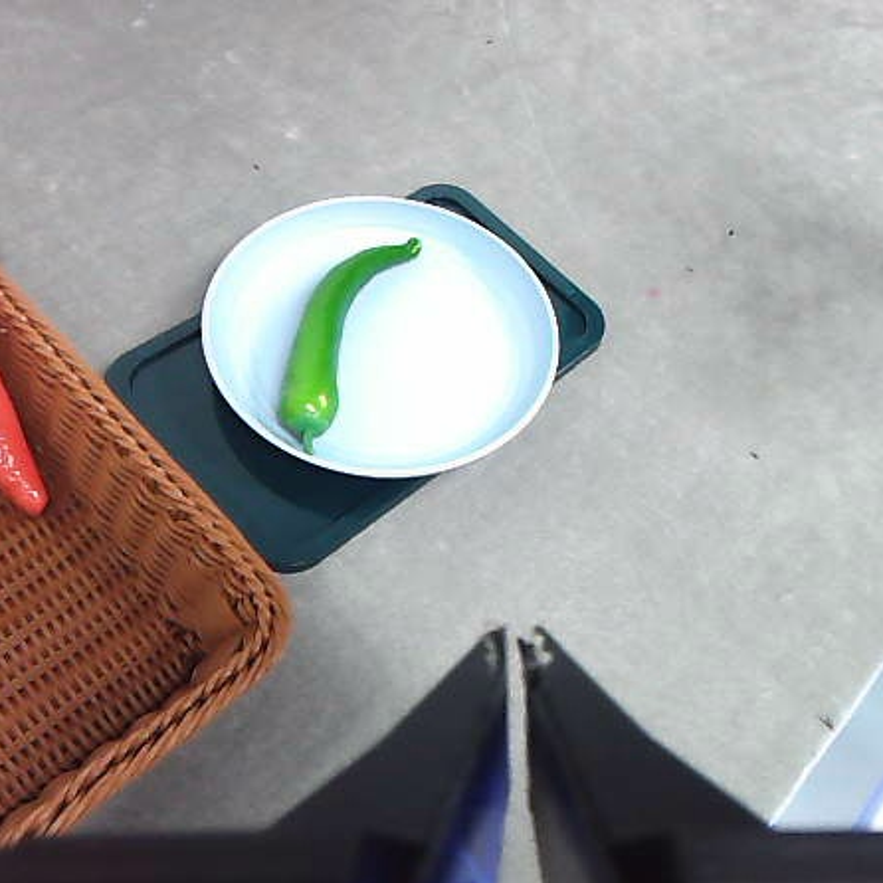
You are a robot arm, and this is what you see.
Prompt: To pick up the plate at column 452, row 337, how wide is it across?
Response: About 8.0 inches, judging by the image.

